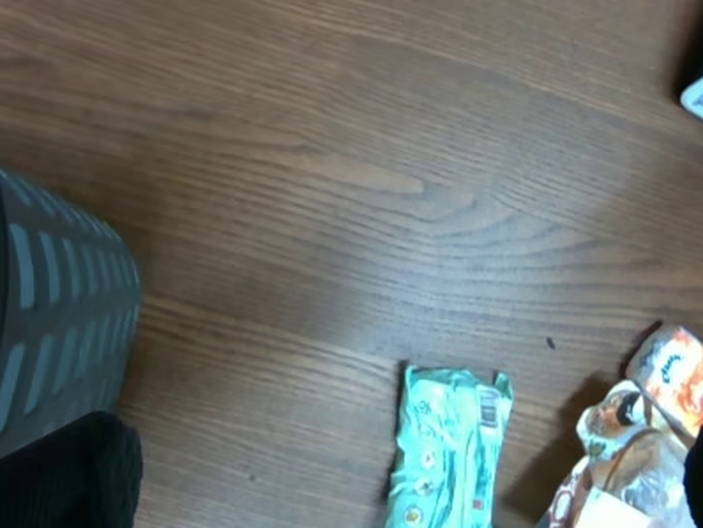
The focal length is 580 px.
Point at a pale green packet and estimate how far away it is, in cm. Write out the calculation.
Location: (453, 405)
Opposite edges: (396, 460), (495, 474)
Apparent size = √((495 − 396)² + (474 − 460)²) = 100 px
True size ≈ 6.4 cm
Distance = focal length × true size / apparent size = 580 × 6.4 / 100 = 37.1 cm
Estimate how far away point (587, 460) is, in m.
0.373
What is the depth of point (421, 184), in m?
0.396
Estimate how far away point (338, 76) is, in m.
0.389
